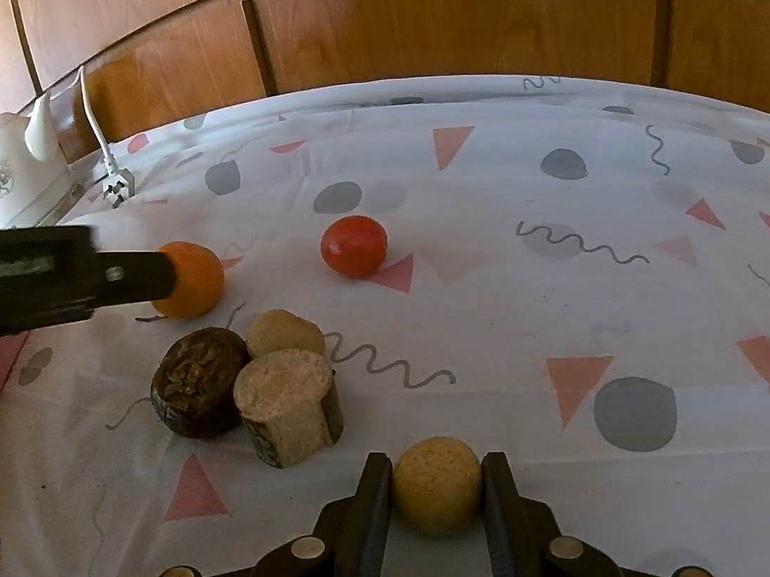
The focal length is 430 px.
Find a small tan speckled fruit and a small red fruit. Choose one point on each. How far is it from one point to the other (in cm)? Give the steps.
Small tan speckled fruit: pixel (438, 479), depth ≈ 10.7 cm
Small red fruit: pixel (352, 244), depth ≈ 18.5 cm
Difference in the image plane ≈ 8.8 cm
Depth difference = 18.5 - 10.7 = 7.8 cm
Straight-line distance = √(difference in the image plane² + depth difference²) = √(8.8² + 7.8²) = 11.8 cm
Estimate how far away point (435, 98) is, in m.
0.35
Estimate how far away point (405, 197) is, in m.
0.24
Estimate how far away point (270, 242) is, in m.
0.22
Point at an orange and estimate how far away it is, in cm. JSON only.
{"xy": [200, 276], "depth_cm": 17.5}
